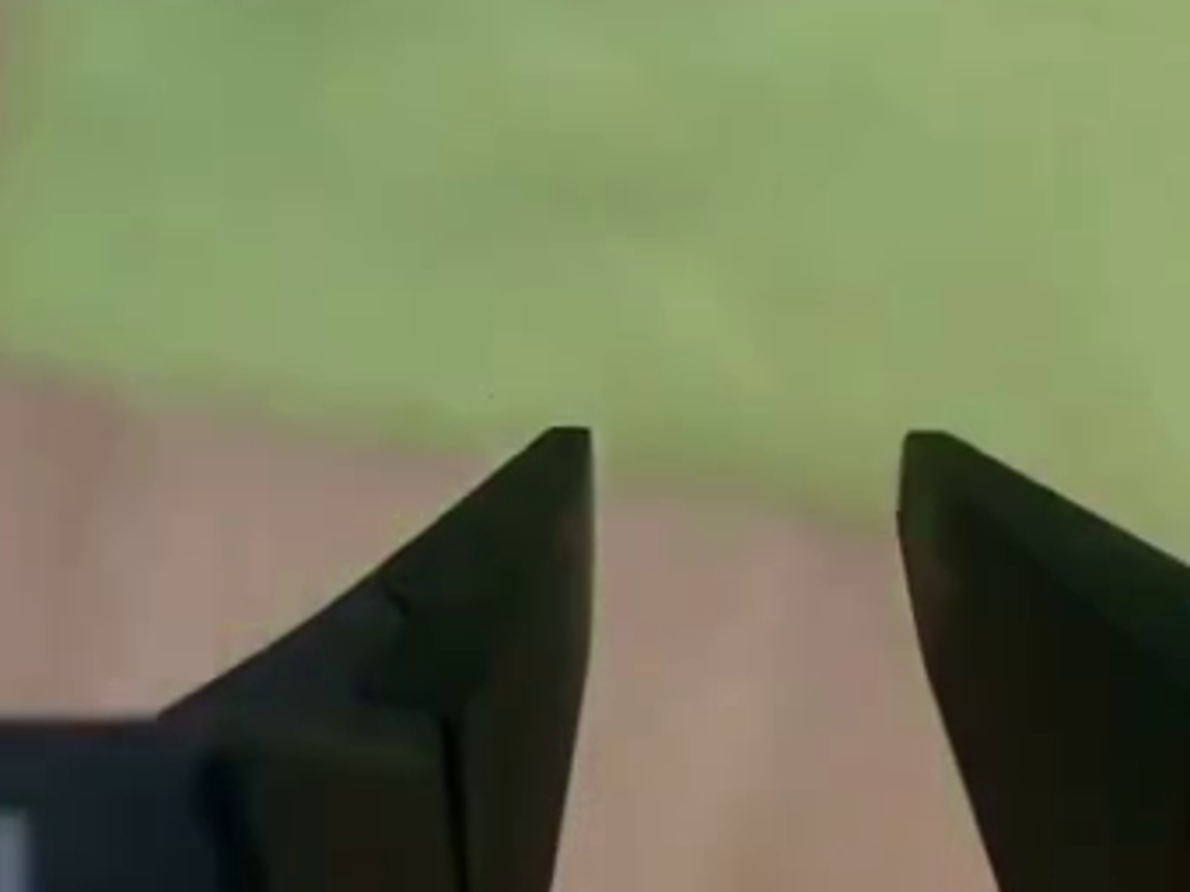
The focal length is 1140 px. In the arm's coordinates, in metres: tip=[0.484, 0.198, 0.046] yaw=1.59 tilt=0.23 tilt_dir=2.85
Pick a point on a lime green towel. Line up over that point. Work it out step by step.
Lime green towel: at (757, 68)
Spot straight below the gripper: (709, 385)
Offset right in the picture ≈ 0.006 m
Offset up in the picture ≈ 0.044 m
Picture right, in the arm's axes = (cos(yaw), sin(yaw)) = (cos(1.59), sin(1.59)) = (-0.019, 1.000)
Picture up, in the arm's axes = (-sin(yaw), cos(yaw)) = (-1.000, -0.019)
Move = offset right * picture right + offset up * picture up = 0.006 * (-0.019, 1.000) + 0.044 * (-1.000, -0.019) = (-0.044, 0.005) m
Goal = tip + move = (0.484, 0.198) + (-0.044, 0.005) = (0.440, 0.203) m
Length of the move = sqrt((-0.044)^2 + 0.005^2) = 0.044 m
Lined up before moving (within 0.02 m)? 0.044 >= 0.02, so no
